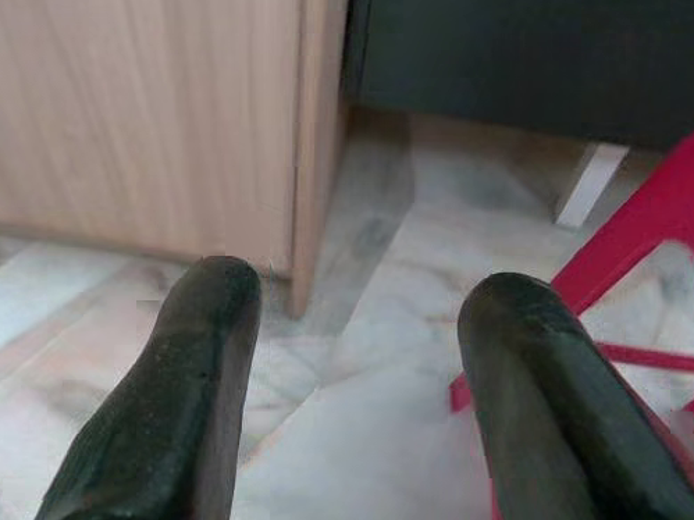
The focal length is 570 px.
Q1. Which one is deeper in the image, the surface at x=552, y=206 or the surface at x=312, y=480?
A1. surface at x=552, y=206

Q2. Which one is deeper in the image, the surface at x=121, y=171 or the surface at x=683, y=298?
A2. surface at x=683, y=298

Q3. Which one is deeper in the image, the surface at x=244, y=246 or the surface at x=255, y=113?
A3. surface at x=244, y=246

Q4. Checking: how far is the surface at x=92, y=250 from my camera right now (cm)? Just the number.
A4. 75.3

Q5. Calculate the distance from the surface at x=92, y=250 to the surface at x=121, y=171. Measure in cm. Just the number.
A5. 23.9

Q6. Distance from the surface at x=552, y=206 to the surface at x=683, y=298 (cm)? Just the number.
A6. 22.4

